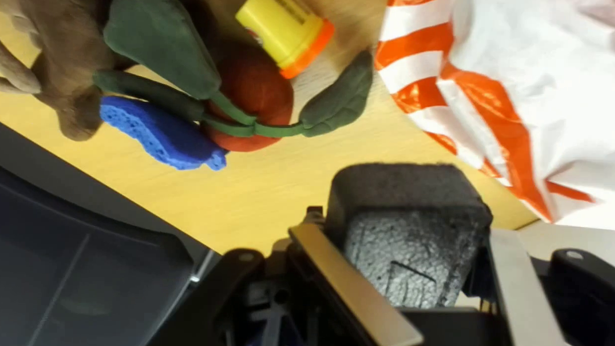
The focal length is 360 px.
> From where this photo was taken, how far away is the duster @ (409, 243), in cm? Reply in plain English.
The distance from the camera to the duster @ (409, 243) is 11.4 centimeters.
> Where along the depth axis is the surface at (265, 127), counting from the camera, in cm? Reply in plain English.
Seen from the camera, the surface at (265, 127) lies at a depth of 28.4 centimeters.
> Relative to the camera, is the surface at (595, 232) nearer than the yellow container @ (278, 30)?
Nope.
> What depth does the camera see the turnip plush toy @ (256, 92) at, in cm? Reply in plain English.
From the lens, the turnip plush toy @ (256, 92) is about 27.5 centimeters away.
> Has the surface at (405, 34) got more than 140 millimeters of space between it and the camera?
Yep.
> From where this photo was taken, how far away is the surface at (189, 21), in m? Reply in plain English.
From where the picture was taken, the surface at (189, 21) is about 0.234 meters away.
